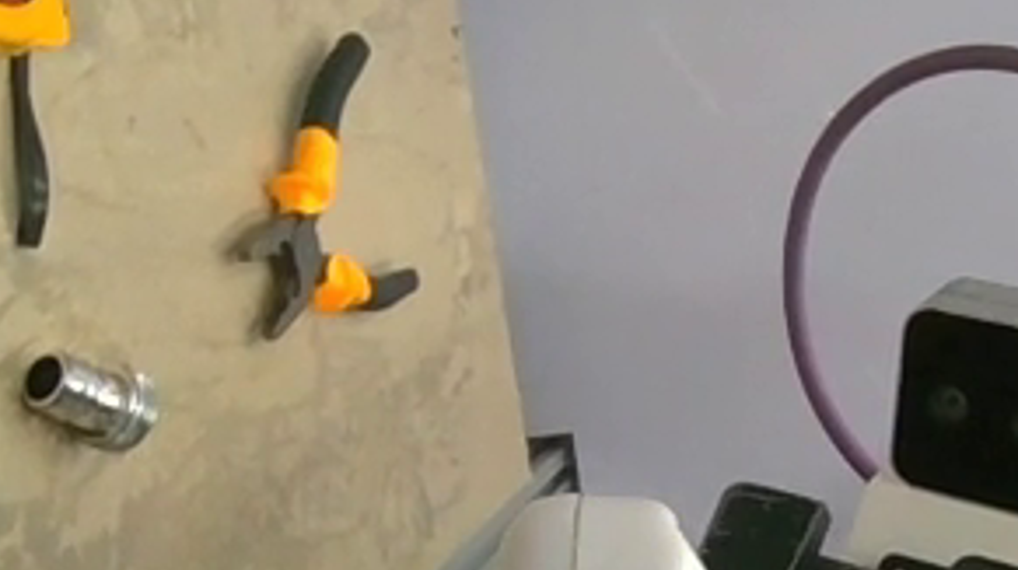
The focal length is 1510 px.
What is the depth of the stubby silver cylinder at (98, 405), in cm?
35.6
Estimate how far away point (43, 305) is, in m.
0.38
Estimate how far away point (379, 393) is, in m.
0.59
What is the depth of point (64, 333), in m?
0.39
